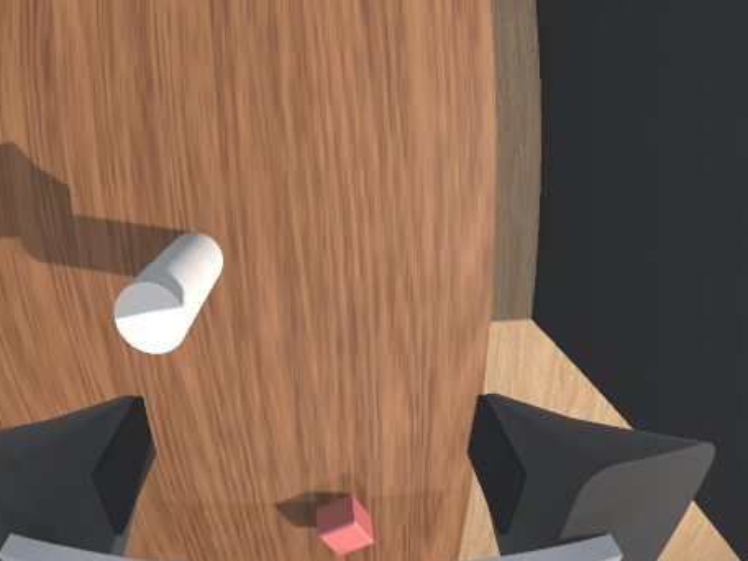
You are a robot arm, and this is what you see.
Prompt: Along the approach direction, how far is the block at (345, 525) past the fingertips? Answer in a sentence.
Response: The axial distance from the jaws to the block at (345, 525) is 11.3 centimetres.

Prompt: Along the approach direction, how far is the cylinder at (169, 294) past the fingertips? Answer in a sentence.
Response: The axial distance from the jaws to the cylinder at (169, 294) is 6.5 centimetres.

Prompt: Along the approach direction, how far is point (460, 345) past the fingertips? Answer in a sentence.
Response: The axial distance from the jaws to point (460, 345) is 14.0 centimetres.

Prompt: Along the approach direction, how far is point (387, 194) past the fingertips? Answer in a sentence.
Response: The axial distance from the jaws to point (387, 194) is 13.9 centimetres.

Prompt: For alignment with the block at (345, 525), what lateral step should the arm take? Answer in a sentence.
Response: The sideways correction needed to align the end effector with the block at (345, 525) is 1.6 centimetres to the right.

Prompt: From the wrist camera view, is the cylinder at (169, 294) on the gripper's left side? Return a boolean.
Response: True

